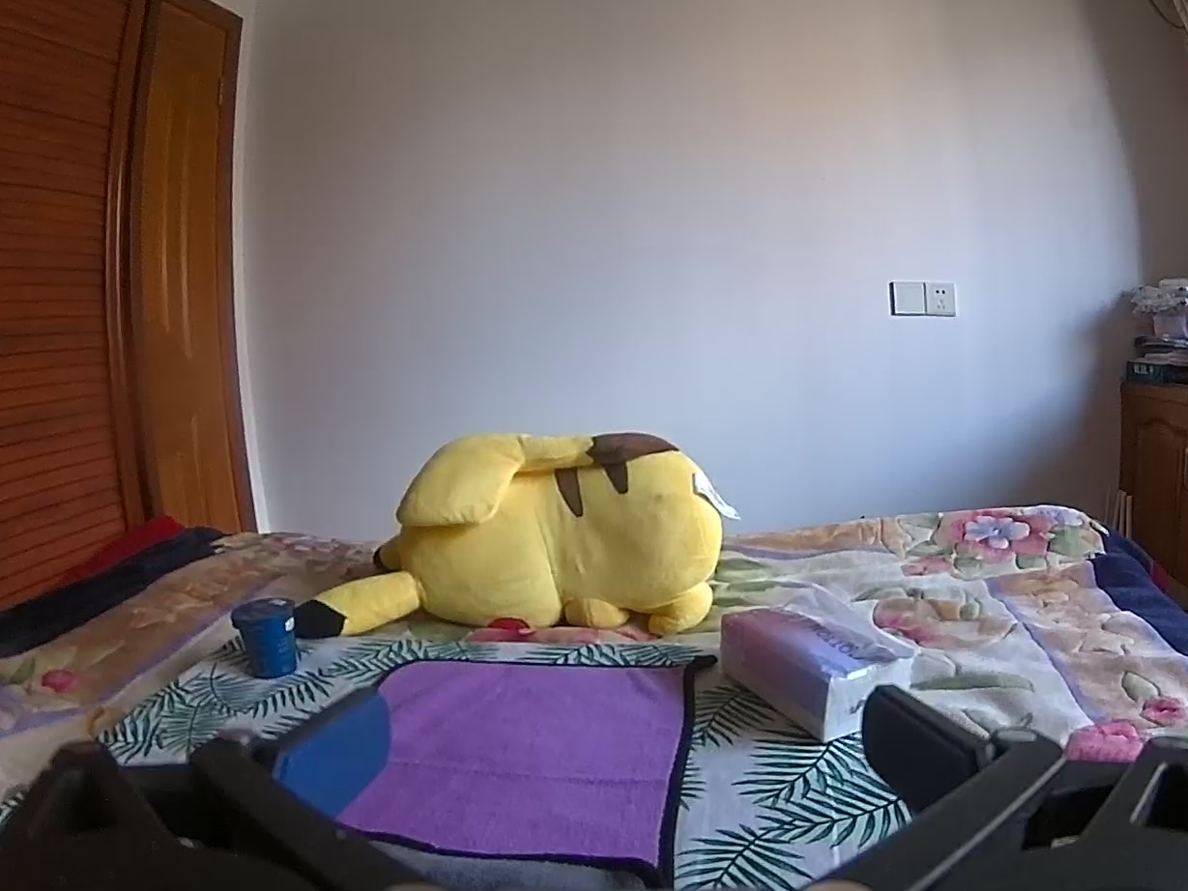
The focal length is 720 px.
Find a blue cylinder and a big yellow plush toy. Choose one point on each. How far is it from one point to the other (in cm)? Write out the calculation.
Blue cylinder: pixel (264, 621), depth ≈ 60.2 cm
Big yellow plush toy: pixel (537, 530), depth ≈ 78.5 cm
Offset across the image ≈ 25.4 cm
Depth offset = 78.5 - 60.2 = 18.3 cm
Total distance = sqrt(offset across the image^2 + depth offset^2) = sqrt(25.4^2 + 18.3^2) = 31.3 cm
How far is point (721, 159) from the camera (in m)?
1.577
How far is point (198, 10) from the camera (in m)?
1.370
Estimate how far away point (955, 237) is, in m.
1.527
